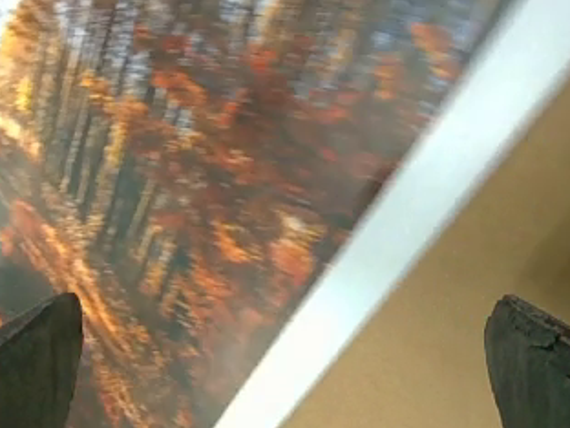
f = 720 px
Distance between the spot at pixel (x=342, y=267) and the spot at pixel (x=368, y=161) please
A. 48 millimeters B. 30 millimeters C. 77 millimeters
B. 30 millimeters
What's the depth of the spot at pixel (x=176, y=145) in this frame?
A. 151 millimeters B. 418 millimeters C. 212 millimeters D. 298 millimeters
C. 212 millimeters
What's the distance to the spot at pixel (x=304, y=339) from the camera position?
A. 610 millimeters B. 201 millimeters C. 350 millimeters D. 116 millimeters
B. 201 millimeters
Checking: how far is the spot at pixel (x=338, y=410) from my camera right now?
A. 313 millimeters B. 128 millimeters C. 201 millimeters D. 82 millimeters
C. 201 millimeters
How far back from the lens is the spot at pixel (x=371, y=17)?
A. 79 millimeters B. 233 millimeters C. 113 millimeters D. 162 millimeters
D. 162 millimeters
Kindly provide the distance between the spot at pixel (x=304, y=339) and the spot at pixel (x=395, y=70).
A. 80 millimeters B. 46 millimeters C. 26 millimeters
A. 80 millimeters
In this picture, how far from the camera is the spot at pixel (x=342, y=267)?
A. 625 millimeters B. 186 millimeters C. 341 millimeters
B. 186 millimeters
